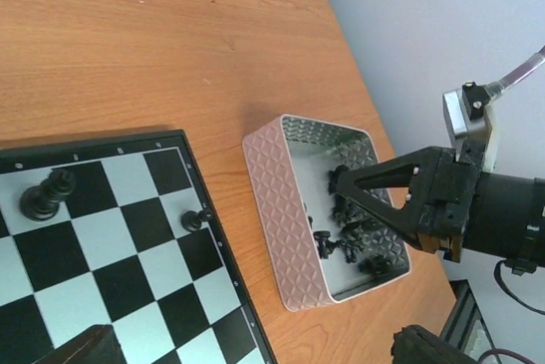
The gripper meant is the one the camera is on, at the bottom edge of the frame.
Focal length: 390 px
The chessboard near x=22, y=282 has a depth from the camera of 0.19m.
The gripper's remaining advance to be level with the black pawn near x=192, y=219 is 0.17m.
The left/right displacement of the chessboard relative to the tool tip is 0.12m to the left.
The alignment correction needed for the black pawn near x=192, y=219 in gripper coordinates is 0.04m to the left and 0.05m down.
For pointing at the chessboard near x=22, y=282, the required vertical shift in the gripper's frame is down.
